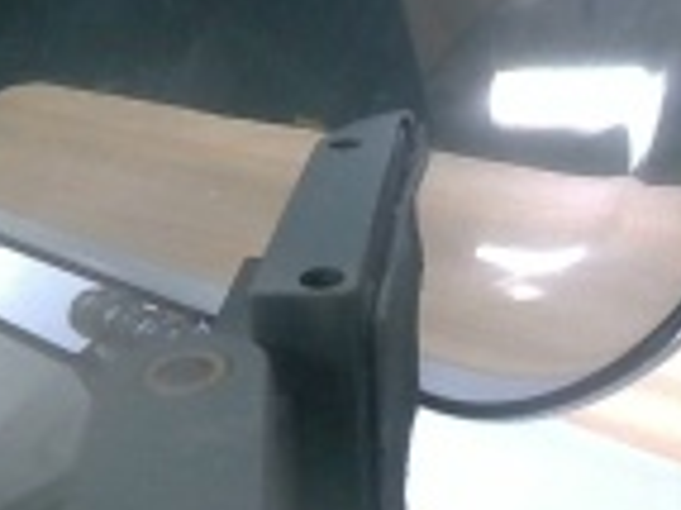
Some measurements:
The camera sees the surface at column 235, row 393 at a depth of 66 millimeters.
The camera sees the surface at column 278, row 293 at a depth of 72 millimeters.
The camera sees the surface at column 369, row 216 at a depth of 80 millimeters.
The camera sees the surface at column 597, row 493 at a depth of 201 millimeters.
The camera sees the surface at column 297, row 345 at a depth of 72 millimeters.
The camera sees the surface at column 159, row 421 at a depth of 64 millimeters.
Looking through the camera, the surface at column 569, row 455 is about 211 millimeters away.
